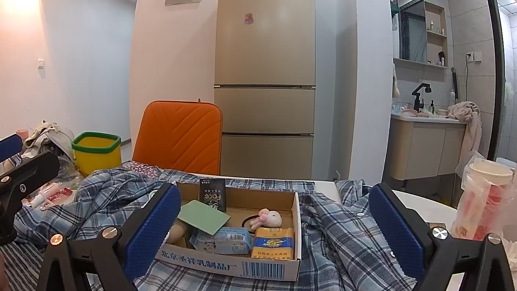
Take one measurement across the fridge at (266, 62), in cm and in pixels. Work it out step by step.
Actual size: about 50.7 cm
Endpoints: (215, 61), (314, 64)
Apparent size = sqrt((314 - 215)^2 + (64 - 61)^2) = 99 px
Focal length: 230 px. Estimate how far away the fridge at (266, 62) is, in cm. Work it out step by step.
Distance from the camera = focal length * actual size / apparent size = 230 * 50.7 / 99 = 117.8 cm
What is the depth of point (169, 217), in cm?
9.0
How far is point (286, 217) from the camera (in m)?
0.37
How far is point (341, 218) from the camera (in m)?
0.32
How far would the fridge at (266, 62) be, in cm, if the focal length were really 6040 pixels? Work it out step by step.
Distance from the camera = focal length * actual size / apparent size = 6040 * 50.7 / 99 = 3093.2 cm
